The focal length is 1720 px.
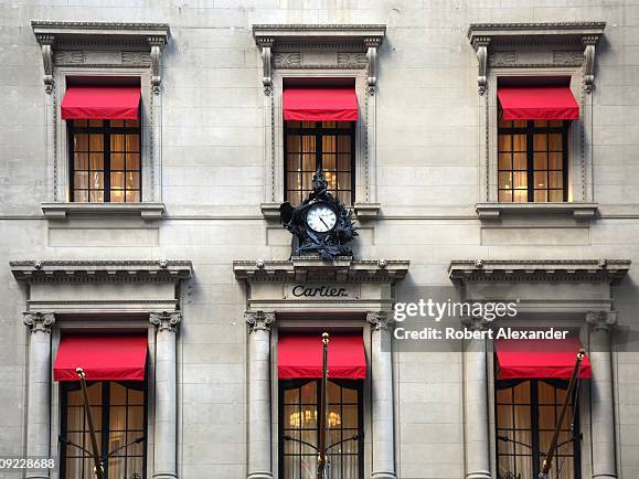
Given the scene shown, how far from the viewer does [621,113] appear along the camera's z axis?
4175 centimetres

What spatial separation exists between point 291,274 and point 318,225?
1.32 meters

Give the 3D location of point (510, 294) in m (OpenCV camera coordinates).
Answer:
(4.54, 1.30, 40.94)

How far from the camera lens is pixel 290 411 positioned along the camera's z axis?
134ft

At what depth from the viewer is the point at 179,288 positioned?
134ft

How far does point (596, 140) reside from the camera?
4165 centimetres

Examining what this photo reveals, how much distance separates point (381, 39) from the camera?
41687 millimetres

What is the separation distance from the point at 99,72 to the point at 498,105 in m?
9.69

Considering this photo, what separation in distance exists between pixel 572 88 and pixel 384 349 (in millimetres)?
7867

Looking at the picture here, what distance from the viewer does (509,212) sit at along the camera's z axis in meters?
41.4

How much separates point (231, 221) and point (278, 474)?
241 inches

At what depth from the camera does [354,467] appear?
4059cm

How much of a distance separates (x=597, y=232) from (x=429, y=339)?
4.81 m

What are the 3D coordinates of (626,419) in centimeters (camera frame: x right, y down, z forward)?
(723, 425, 4053)

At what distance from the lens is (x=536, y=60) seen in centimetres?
4184

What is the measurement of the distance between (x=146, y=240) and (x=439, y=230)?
7.05 meters

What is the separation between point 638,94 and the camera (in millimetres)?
41841

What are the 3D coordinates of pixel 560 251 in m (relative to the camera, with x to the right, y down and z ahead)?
(5.78, 0.28, 41.31)
